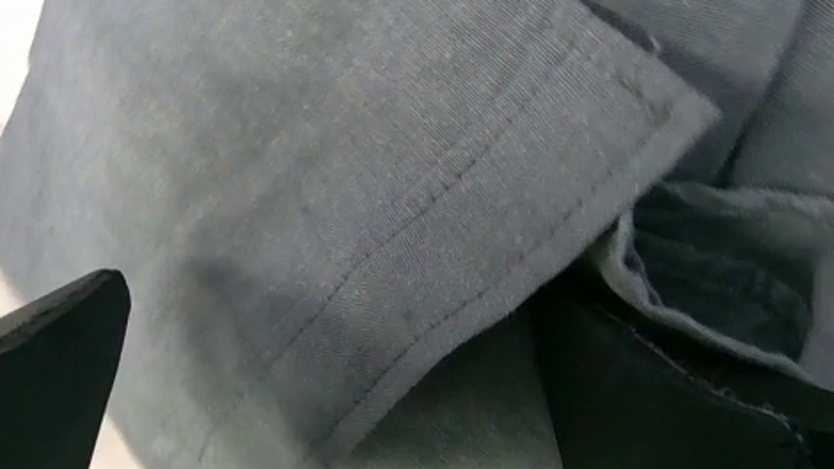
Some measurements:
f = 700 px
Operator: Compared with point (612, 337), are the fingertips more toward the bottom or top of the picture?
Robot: top
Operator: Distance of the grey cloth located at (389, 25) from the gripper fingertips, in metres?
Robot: 0.055
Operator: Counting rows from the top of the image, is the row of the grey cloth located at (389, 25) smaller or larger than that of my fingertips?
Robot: smaller
